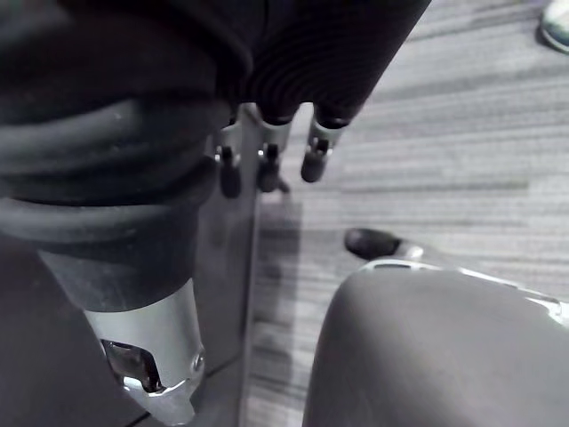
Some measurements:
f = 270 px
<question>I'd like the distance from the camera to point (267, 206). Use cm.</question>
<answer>About 71.3 cm.</answer>
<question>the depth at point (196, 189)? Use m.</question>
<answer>About 0.063 m.</answer>
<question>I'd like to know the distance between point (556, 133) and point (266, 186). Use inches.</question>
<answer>About 24.5 in.</answer>
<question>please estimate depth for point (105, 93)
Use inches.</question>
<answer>About 1.7 in.</answer>
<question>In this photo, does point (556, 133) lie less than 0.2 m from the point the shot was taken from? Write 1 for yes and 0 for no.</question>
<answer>0</answer>
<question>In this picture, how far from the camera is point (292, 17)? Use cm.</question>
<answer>About 6.3 cm.</answer>
